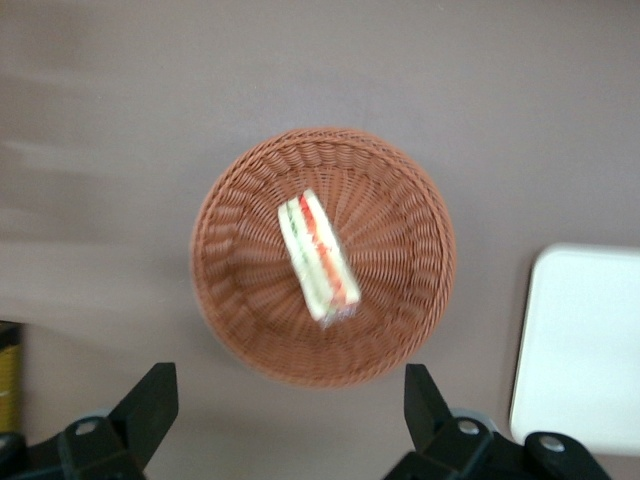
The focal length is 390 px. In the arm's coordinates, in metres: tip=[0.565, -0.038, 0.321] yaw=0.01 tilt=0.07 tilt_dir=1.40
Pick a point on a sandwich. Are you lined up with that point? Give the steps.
Sandwich: at (318, 255)
Where the gripper would land: (306, 277)
Gap right in the image: about 0.012 m
Gap up in the image: about 0.020 m
Image right, in the arm's axes = (cos(yaw), sin(yaw)) = (cos(0.01), sin(0.01)) = (1.000, 0.010)
Image up, in the arm's axes = (-sin(yaw), cos(yaw)) = (-0.010, 1.000)
Move = gap right * image right + gap up * image up = 0.012 * (1.000, 0.010) + 0.020 * (-0.010, 1.000) = (0.012, 0.020) m
Target = tip + move = (0.565, -0.038) + (0.012, 0.020) = (0.577, -0.018) m
Distance to move = sqrt(0.012^2 + 0.020^2) = 0.023 m
Lined up (within 0.02 m)? 0.023 >= 0.02, so no
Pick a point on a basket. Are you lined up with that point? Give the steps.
Basket: at (400, 200)
Where the gripper would land: (306, 277)
Gap right in the image: about 0.110 m
Gap up in the image: about 0.075 m
Image right, in the arm's axes = (cos(yaw), sin(yaw)) = (cos(0.01), sin(0.01)) = (1.000, 0.010)
Image up, in the arm's axes = (-sin(yaw), cos(yaw)) = (-0.010, 1.000)
Move = gap right * image right + gap up * image up = 0.110 * (1.000, 0.010) + 0.075 * (-0.010, 1.000) = (0.109, 0.076) m
Target = tip + move = (0.565, -0.038) + (0.109, 0.076) = (0.674, 0.038) m
Distance to move = sqrt(0.109^2 + 0.076^2) = 0.133 m
Lined up (within 0.02 m)? 0.133 >= 0.02, so no
